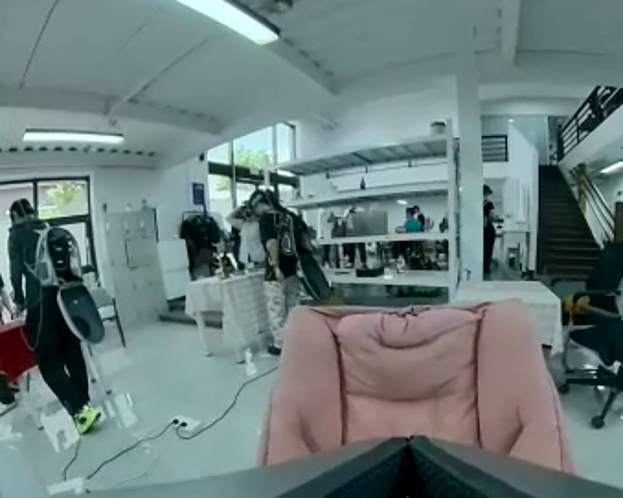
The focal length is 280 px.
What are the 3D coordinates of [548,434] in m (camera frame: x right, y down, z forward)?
(0.417, 0.339, 0.312)

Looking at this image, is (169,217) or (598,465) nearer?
(598,465)

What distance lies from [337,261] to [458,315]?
104.32 inches

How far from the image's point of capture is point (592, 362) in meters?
1.25

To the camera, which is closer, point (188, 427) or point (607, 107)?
point (188, 427)

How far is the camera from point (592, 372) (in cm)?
110.4

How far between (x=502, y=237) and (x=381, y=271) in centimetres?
271.7

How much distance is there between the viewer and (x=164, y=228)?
509.9 cm

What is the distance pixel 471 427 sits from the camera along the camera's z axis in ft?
1.56

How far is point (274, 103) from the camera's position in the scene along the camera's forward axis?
3.58 metres

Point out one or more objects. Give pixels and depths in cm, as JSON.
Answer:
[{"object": "pink chair", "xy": [408, 372], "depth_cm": 58.6}]

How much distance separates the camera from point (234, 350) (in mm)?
2467

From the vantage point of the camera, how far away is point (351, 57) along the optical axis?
8.708 feet

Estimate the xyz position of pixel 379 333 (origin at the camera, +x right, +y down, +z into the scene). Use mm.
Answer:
(159, 206, 648)

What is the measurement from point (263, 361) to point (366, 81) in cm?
303.5

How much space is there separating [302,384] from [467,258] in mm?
2287

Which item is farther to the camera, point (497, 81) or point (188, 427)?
point (497, 81)

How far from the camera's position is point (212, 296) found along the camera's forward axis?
2.58m
